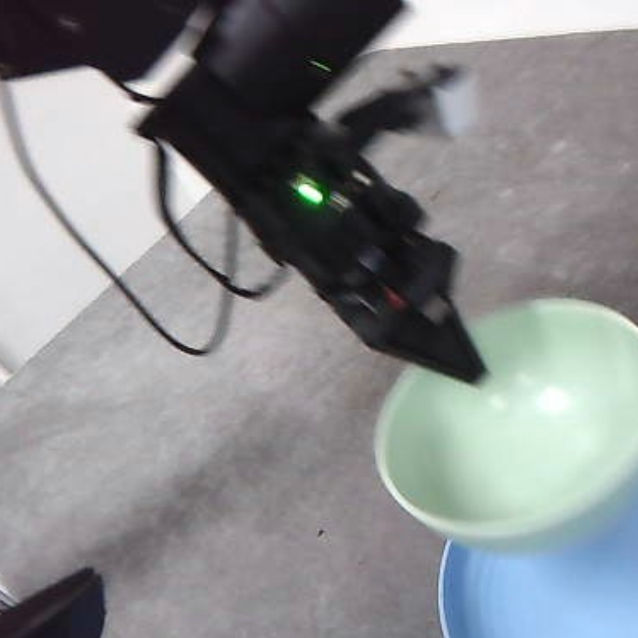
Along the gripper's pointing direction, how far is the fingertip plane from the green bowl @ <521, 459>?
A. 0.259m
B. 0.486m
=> A. 0.259m
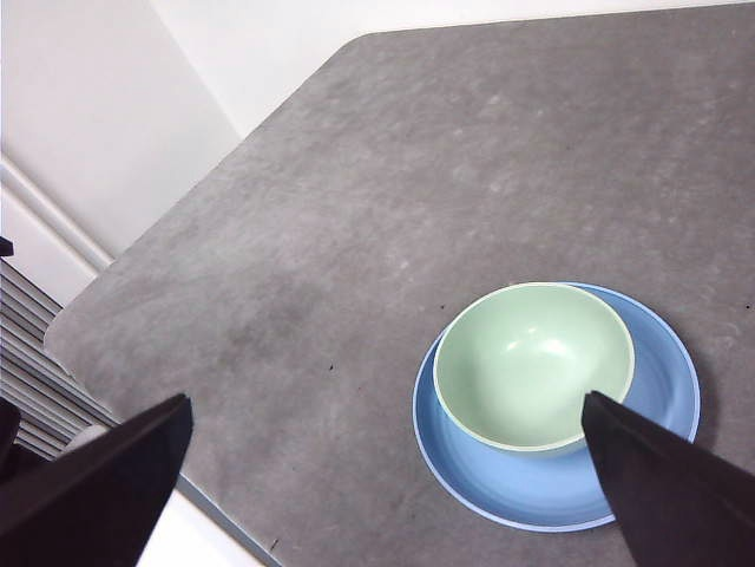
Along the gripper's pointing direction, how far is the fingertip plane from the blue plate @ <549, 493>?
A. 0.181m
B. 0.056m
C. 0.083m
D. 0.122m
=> A. 0.181m
